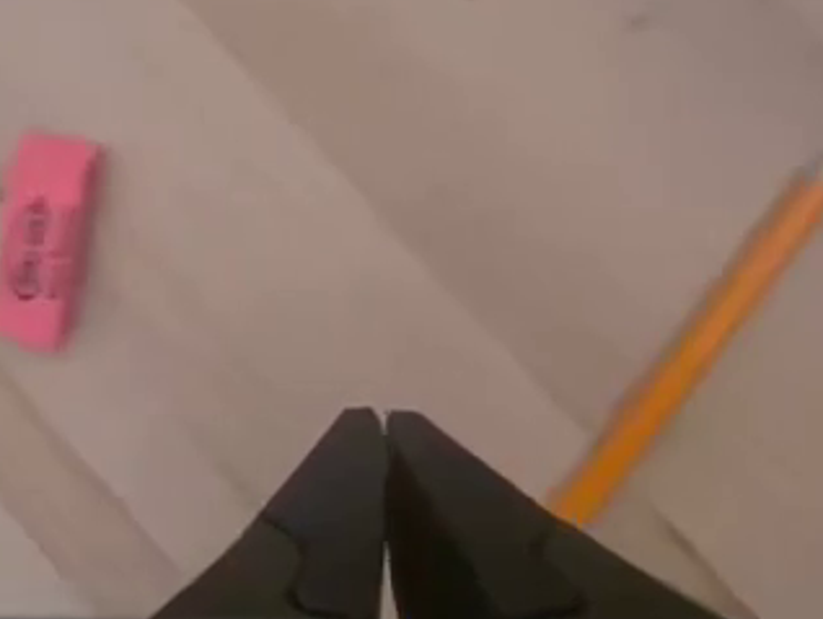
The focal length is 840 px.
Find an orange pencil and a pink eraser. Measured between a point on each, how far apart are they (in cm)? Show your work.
Orange pencil: at (764, 257), depth ~ 18.0 cm
Pink eraser: at (40, 244), depth ~ 20.1 cm
Offset across the image ~ 16.2 cm
Depth offset = 20.1 - 18.0 = 2.1 cm
Straight-line distance = sqrt(offset across the image**2 + depth offset**2) = sqrt(16.2**2 + 2.1**2) = 16.3 cm
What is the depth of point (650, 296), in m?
0.18
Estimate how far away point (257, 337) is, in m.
0.20
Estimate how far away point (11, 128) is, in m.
0.20
